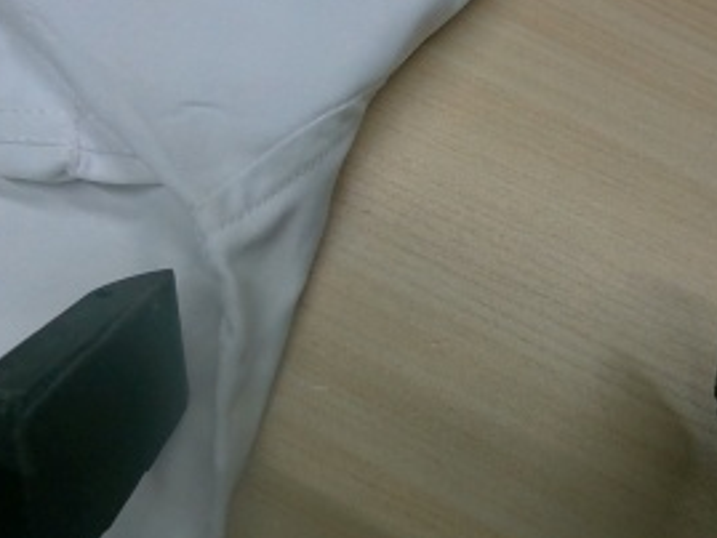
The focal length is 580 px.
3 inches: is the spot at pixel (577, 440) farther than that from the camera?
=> yes
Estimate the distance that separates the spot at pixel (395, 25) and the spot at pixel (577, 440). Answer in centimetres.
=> approx. 9.1 centimetres
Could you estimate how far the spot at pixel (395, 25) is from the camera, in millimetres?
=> approx. 122 millimetres
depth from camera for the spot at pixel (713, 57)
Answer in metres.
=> approx. 0.130 metres
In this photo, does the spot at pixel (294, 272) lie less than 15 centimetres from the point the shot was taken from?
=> yes
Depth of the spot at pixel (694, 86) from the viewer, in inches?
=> approx. 5.0 inches
